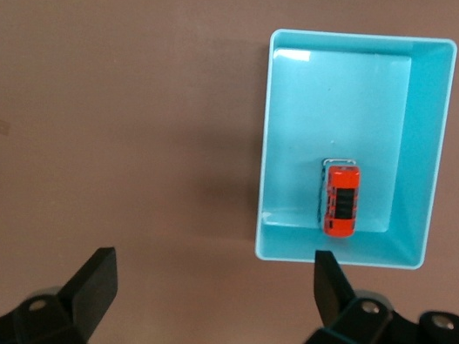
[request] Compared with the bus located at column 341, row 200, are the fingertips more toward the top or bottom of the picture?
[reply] bottom
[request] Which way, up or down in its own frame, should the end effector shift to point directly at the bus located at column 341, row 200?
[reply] down
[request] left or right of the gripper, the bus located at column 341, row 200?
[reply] right
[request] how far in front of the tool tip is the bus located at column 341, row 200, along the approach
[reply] 13.3 inches
